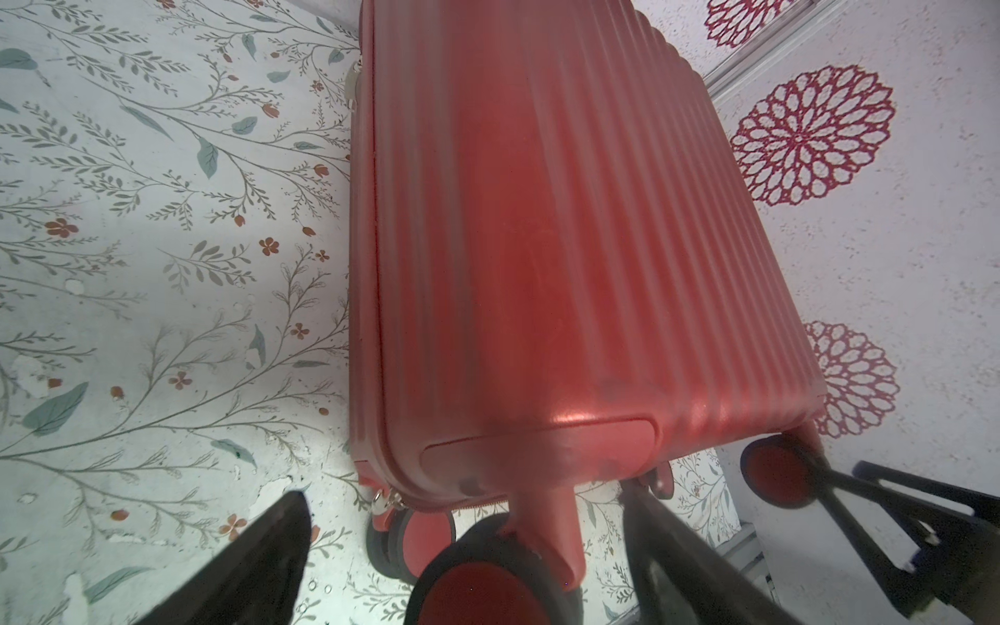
I want to know how far the wheel at 376,539 is from the camera. Give it in centimeters. A rough figure will do.
27
To point my fingers straight at the suitcase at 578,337, up or down in my image?
up
How far forward must the end effector still travel before its fingertips come level with the suitcase in centimeters? A rough figure will do.
5
Would you say the suitcase is left or right of the gripper?
right
Does reaching the wheel at 376,539 mean moving the hand left or right?
left
End effector frame, image vertical: up or down toward the wheel at 376,539?
down
